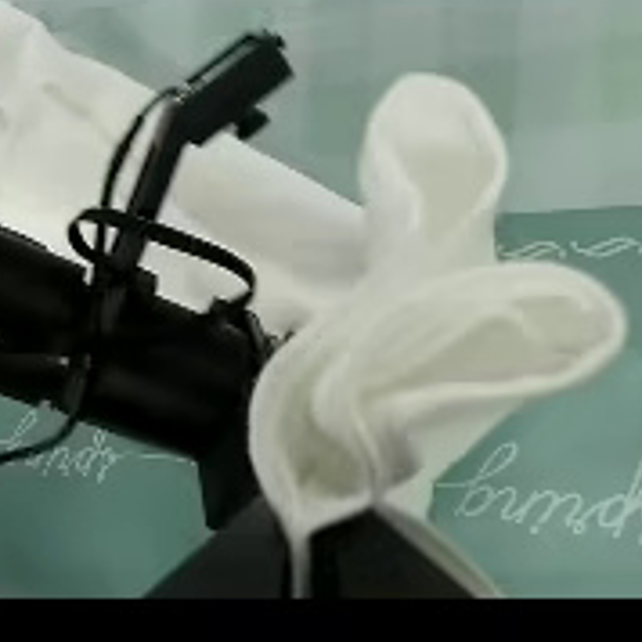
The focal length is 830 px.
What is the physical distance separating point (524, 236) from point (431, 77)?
0.326 feet

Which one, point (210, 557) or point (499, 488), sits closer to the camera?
point (210, 557)

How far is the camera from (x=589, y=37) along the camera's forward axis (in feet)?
1.30

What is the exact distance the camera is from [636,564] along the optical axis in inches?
14.55

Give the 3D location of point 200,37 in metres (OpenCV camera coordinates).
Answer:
(-0.073, -0.172, 0.504)

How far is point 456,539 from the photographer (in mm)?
404

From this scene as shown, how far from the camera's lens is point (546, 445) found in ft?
1.28

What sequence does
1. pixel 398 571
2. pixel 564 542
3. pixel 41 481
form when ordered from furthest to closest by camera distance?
pixel 41 481 → pixel 564 542 → pixel 398 571

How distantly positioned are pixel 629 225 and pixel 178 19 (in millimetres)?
299

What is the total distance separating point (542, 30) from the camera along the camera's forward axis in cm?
40.8

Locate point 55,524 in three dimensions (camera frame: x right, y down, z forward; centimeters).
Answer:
(-16.8, 13.0, 51.8)

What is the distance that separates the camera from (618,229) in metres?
0.38

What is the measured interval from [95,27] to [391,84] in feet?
0.73

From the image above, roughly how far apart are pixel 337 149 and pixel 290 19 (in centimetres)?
8.5

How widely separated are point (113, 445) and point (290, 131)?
217 millimetres

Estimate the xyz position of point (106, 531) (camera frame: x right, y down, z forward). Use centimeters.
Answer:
(-13.1, 12.9, 49.9)

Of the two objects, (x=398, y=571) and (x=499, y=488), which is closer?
(x=398, y=571)

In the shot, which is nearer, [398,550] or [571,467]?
[398,550]

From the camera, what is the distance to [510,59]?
1.361 ft

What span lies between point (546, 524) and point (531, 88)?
210 millimetres

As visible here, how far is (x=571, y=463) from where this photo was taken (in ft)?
1.27

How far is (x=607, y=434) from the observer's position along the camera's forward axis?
38.0 cm

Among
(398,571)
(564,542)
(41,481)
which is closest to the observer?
(398,571)
